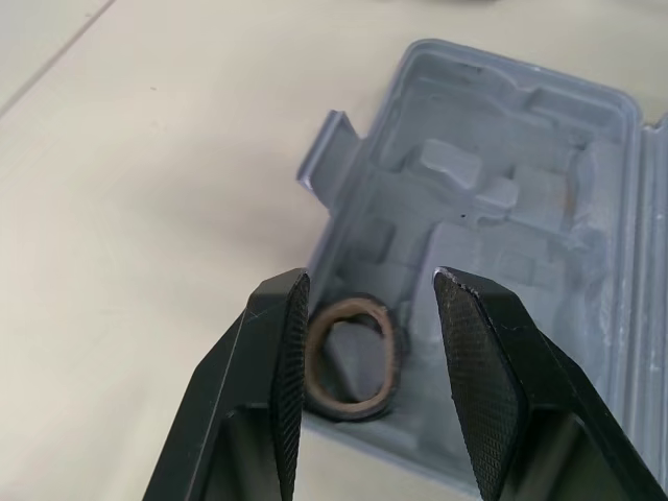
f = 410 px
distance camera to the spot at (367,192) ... 183 mm
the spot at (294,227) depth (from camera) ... 183 mm
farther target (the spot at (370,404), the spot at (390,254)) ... The spot at (390,254)
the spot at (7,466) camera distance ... 141 mm
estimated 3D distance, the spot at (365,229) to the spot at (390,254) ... 15 mm
